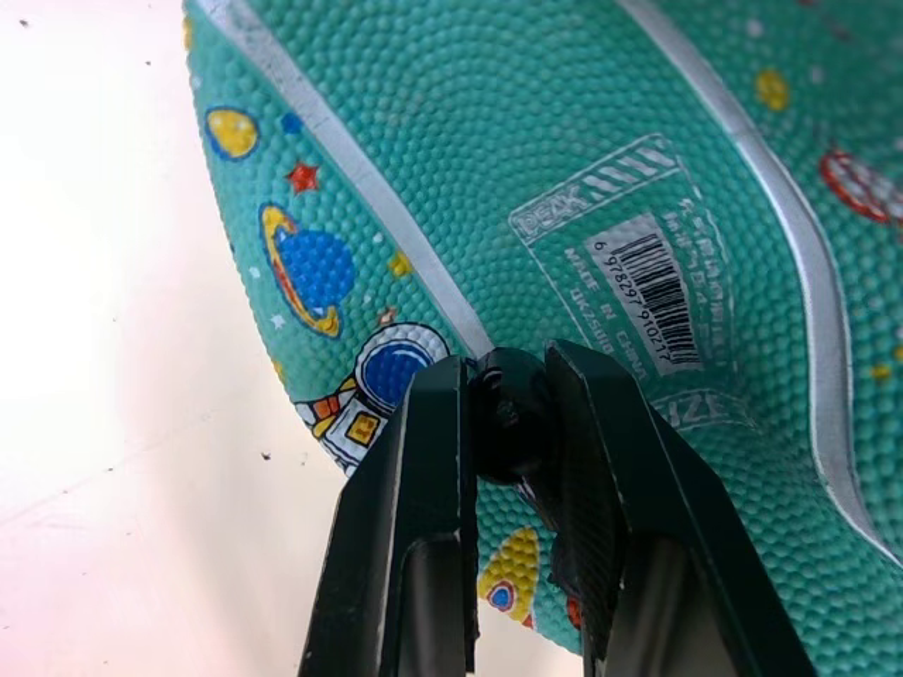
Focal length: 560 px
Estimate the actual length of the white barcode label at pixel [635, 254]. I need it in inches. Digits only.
1.1
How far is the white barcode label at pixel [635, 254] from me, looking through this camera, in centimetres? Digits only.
8.9
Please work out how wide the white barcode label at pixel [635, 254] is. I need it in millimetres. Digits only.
10
